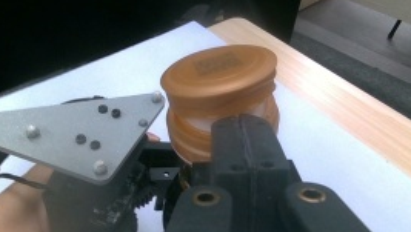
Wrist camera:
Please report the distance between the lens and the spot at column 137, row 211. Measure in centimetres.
34.5 centimetres
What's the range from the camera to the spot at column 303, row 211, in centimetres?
6.4 centimetres
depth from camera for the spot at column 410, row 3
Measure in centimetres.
131.3 centimetres
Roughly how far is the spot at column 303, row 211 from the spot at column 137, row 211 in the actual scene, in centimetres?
30.5 centimetres
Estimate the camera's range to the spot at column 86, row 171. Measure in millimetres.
129 millimetres
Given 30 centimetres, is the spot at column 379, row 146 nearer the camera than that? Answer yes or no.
No
